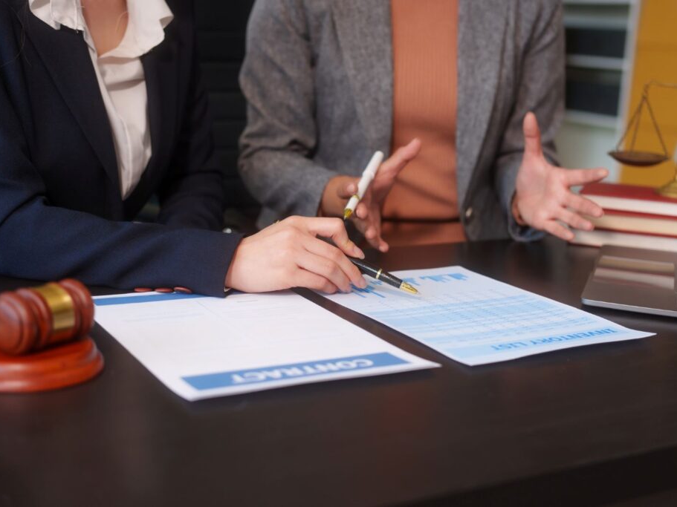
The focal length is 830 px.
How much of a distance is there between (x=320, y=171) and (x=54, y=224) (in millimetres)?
546

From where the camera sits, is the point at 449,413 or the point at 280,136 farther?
the point at 280,136

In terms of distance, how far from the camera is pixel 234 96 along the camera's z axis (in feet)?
6.46

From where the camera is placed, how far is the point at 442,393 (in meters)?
0.67

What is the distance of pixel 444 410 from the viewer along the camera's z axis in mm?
642

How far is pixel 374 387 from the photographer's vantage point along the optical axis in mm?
681

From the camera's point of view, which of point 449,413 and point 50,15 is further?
point 50,15

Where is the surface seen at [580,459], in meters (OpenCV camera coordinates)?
(0.17, 0.14, 0.57)

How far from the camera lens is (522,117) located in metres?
1.57

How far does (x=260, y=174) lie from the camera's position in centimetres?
147

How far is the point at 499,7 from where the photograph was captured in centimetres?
152

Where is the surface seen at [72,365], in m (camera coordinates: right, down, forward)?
(-0.21, 0.09, 0.66)

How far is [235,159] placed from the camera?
198 centimetres

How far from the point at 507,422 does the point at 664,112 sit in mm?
2595

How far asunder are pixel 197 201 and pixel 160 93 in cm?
19

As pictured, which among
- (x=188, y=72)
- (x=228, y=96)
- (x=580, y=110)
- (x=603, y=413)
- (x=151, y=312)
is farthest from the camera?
(x=580, y=110)

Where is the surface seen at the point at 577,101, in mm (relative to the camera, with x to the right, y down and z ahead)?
(999, -636, 3432)

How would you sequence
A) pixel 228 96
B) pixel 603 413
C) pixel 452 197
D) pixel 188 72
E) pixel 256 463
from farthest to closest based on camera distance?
pixel 228 96, pixel 452 197, pixel 188 72, pixel 603 413, pixel 256 463

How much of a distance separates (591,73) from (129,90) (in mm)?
2571

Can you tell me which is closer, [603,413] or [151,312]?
[603,413]

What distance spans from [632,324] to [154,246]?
0.53 meters

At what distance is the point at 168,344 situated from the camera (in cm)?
74

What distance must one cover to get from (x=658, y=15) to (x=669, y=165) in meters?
0.54
